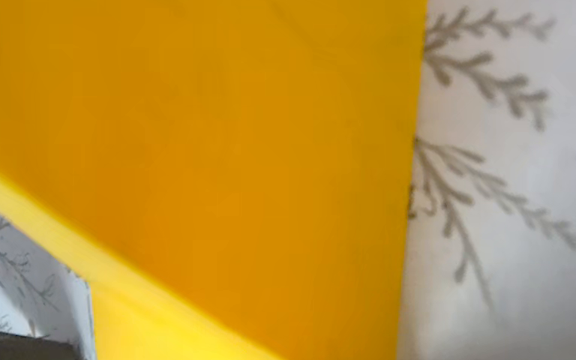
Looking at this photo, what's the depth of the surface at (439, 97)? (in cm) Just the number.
6.9

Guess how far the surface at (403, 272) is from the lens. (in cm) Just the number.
7.8

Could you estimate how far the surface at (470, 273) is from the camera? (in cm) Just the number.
7.1

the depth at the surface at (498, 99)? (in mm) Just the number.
64

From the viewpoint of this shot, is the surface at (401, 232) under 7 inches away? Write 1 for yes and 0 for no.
1

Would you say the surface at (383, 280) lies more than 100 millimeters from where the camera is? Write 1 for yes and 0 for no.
0

